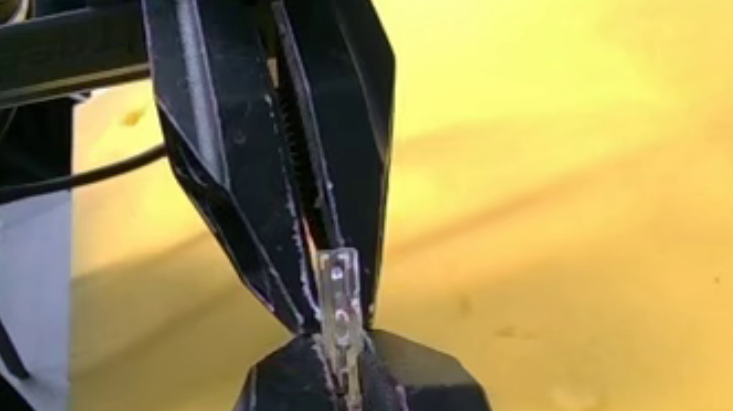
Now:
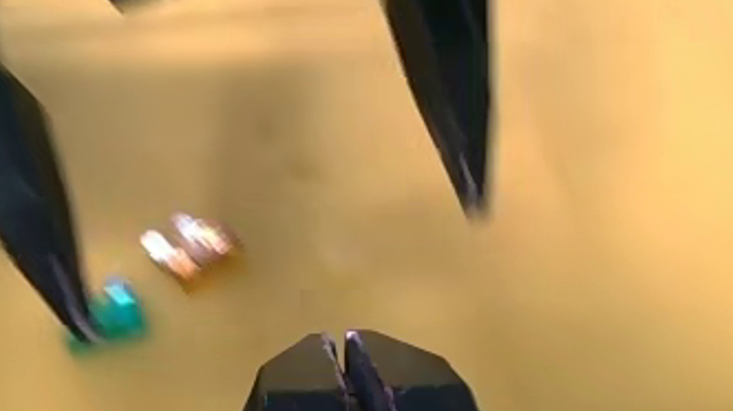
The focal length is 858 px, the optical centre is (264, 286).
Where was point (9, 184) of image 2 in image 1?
out of view
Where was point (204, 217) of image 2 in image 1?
hidden
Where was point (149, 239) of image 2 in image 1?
out of view
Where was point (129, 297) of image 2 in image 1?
out of view
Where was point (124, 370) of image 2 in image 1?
out of view
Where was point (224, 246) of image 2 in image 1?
out of view
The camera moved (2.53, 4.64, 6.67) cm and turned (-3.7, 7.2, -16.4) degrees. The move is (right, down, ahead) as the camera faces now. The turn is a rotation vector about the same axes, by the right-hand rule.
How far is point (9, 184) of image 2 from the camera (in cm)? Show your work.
Same point in image 1: out of view, so can't triangulate
Depth by eye ~ 15.1 cm
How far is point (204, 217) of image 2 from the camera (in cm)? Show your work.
Same point in image 1: hidden, so can't triangulate
Depth by eye ~ 21.7 cm
